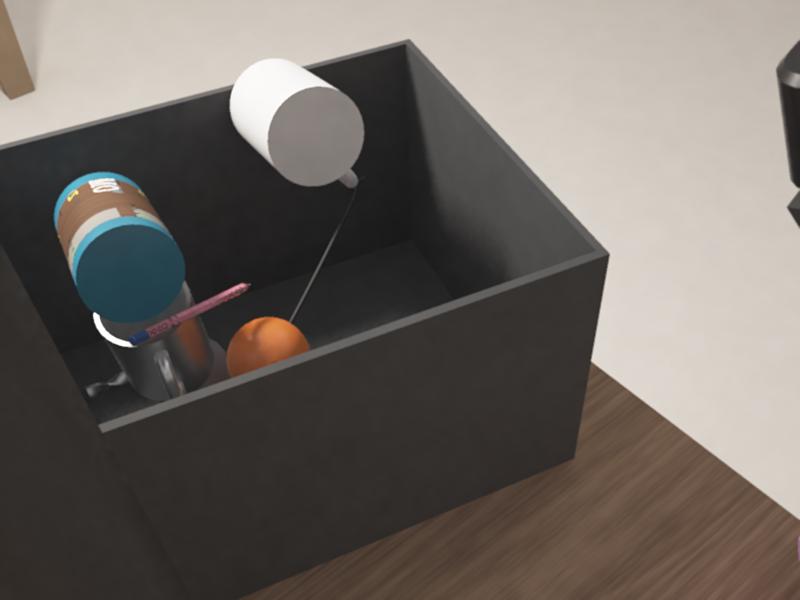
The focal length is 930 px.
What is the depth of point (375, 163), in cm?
84.1
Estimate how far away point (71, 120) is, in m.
2.24
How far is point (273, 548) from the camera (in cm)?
63.7
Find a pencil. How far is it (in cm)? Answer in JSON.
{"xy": [186, 315], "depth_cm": 64.5}
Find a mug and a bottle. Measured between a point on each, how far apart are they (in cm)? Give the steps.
Mug: at (298, 123), depth ≈ 65.5 cm
Bottle: at (118, 248), depth ≈ 57.9 cm
Gap across the image ≈ 14.0 cm
Depth gap = 65.5 - 57.9 = 7.6 cm
Total distance = √(gap across the image² + depth gap²) = √(14.0² + 7.6²) = 15.9 cm
